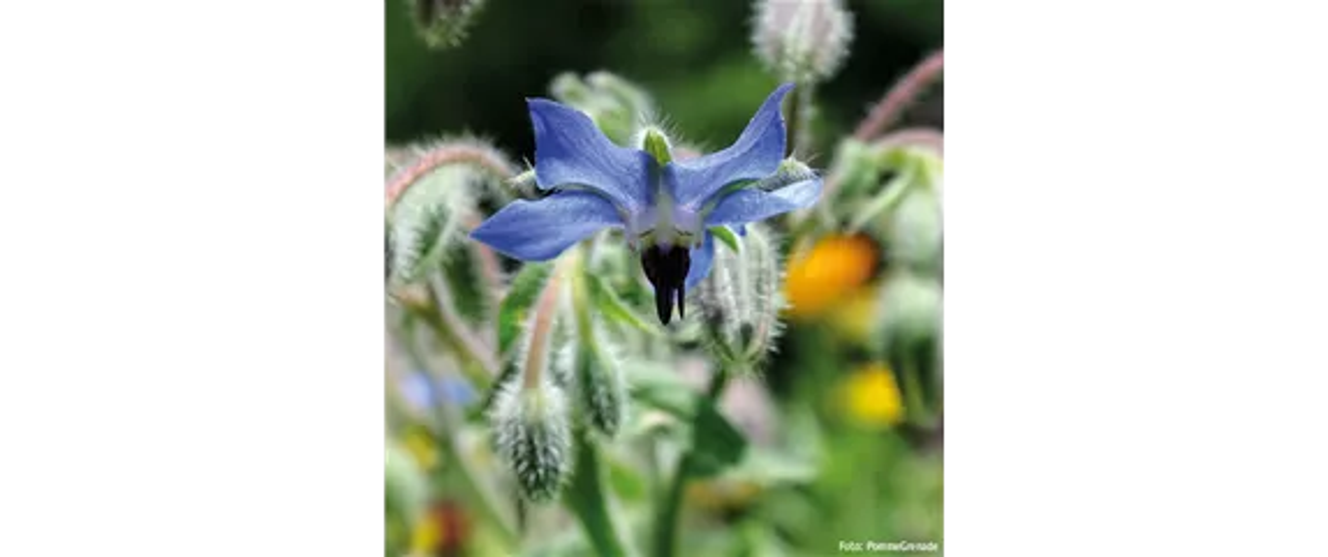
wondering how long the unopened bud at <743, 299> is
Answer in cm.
1.1 cm
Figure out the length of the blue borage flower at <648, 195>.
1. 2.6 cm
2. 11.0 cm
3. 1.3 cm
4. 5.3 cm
1. 2.6 cm
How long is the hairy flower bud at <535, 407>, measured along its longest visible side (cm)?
1.8 cm
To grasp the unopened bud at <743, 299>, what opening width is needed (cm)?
0.7 cm
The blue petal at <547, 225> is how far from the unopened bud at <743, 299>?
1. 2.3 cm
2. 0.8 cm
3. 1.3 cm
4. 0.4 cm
1. 2.3 cm
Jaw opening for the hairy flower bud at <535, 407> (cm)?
0.6 cm
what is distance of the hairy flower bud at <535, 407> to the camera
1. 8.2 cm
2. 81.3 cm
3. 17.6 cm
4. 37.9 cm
3. 17.6 cm
